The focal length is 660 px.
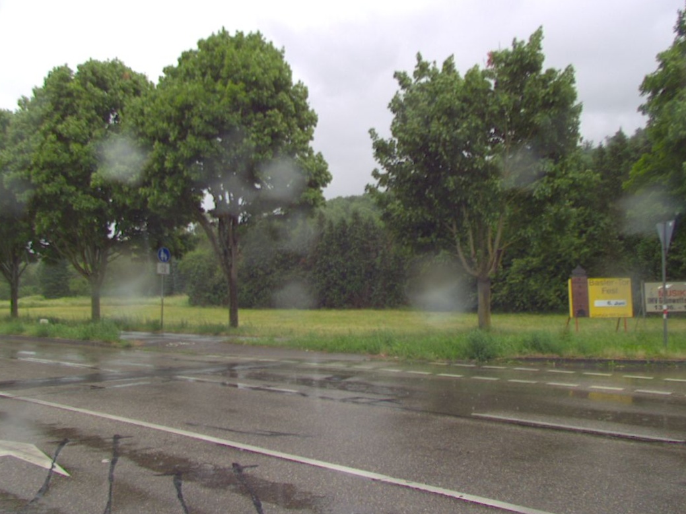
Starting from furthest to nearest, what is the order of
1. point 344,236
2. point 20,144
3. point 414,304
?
point 344,236
point 414,304
point 20,144

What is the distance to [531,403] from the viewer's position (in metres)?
15.4

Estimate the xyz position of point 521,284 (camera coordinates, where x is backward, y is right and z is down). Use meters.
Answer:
(-45.83, 12.01, 1.87)

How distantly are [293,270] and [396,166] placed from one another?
4353 cm

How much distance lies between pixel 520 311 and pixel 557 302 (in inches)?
95.4

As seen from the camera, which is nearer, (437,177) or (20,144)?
(437,177)

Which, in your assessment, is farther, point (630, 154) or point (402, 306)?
point (402, 306)

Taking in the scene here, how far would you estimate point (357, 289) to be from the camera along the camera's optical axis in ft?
188

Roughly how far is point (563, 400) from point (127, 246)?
21457mm

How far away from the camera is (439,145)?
64.1ft

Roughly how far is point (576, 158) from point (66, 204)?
772 inches

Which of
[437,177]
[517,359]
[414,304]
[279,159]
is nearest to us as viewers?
[517,359]

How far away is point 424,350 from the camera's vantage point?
53.8ft

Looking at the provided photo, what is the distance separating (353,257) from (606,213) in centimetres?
2167

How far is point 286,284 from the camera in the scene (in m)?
64.4

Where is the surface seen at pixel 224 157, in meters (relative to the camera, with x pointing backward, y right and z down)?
(-21.58, -3.93, -3.19)

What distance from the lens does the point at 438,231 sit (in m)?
21.6

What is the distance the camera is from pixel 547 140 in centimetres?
2030

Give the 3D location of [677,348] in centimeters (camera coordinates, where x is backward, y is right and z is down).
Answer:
(-1533, 746, 200)

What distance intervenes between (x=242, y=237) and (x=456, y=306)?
97.0 ft

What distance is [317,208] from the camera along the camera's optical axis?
24698mm

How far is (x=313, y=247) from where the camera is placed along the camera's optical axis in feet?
207

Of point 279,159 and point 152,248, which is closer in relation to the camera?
point 279,159
